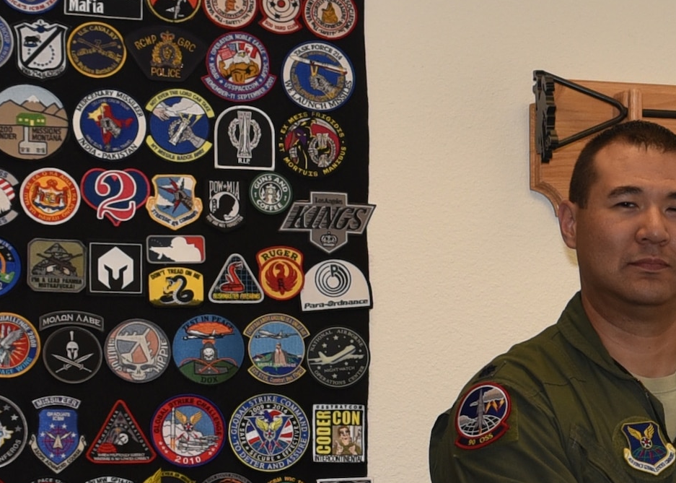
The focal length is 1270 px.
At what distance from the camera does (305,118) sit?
97.0 inches

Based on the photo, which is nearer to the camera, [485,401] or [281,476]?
[485,401]

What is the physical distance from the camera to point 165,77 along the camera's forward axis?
2.43 m

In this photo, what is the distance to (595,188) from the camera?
198cm

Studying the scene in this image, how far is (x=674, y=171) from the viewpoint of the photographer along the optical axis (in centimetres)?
195

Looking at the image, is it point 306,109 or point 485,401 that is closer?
point 485,401

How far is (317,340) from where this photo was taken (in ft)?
7.94

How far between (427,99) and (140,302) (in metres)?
0.68

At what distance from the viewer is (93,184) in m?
2.39

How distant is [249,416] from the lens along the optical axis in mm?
2390

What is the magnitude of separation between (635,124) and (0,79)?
1152 millimetres

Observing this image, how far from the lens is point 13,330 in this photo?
233cm

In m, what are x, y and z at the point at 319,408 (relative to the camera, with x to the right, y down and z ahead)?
(-0.04, 0.32, 2.41)

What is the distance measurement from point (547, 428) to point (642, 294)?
0.84 ft

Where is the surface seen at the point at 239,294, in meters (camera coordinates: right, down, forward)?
(-0.18, 0.10, 2.41)

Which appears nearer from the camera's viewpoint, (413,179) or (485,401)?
(485,401)

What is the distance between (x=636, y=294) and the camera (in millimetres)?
1906

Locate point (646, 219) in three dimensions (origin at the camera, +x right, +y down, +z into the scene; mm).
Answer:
(466, -34, 1911)

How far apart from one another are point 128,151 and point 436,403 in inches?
29.8

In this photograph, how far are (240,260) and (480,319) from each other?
1.59ft

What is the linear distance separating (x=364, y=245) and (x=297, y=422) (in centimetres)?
36
